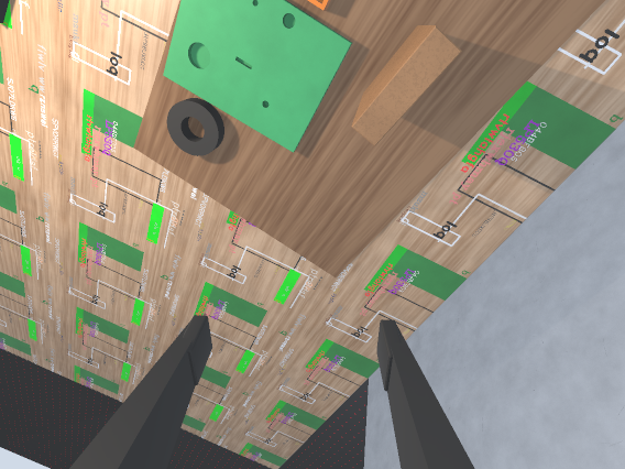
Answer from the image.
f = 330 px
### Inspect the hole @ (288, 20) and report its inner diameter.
Approximately 0.014 m.

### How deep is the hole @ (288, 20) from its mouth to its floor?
Approximately 0.008 m.

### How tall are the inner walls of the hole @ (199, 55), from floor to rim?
Approximately 0.007 m.

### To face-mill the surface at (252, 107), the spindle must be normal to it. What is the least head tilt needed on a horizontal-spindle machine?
Approximately 90°.

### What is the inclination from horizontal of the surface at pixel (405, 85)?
Approximately 0°.

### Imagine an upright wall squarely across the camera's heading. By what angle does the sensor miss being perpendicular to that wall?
Approximately 34°.

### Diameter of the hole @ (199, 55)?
Approximately 0.028 m.

